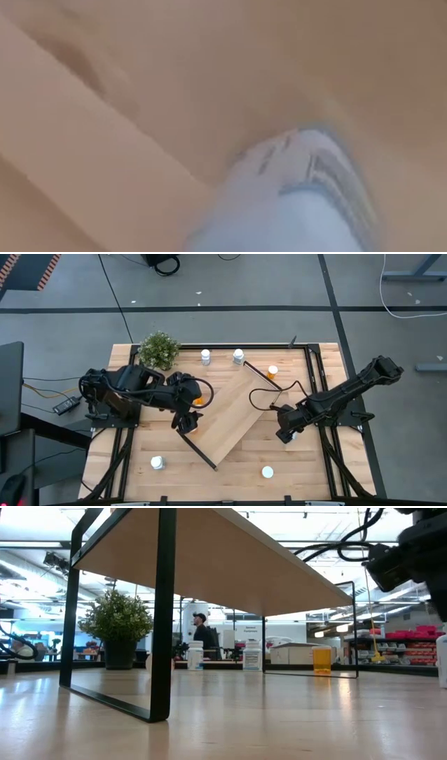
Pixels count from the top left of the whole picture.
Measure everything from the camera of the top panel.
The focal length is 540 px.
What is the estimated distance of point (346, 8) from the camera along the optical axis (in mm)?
149

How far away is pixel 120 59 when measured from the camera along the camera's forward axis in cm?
16.5

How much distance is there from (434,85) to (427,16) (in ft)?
0.060

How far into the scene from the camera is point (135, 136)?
0.170 meters

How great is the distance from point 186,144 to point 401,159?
2.47 inches

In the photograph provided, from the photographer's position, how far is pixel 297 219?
104 millimetres

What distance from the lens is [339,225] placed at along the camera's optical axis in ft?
0.351

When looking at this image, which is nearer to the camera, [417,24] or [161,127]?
[417,24]

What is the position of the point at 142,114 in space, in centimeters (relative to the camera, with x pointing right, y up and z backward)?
(-2.5, 0.3, -16.8)

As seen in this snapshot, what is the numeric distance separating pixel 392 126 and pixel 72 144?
0.099 metres

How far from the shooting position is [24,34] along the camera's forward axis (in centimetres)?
16.9

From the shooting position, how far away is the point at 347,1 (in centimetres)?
14.9

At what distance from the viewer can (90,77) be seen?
16.8cm

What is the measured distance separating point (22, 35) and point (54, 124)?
0.029 metres

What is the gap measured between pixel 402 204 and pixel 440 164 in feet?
0.051

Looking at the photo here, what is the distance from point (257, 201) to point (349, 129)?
2.14 inches

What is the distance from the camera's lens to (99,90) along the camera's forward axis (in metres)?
0.169

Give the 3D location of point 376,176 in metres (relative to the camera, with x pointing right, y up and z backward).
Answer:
(0.044, -0.015, -0.159)

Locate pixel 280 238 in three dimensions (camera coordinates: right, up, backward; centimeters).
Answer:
(1.0, -2.0, -9.8)
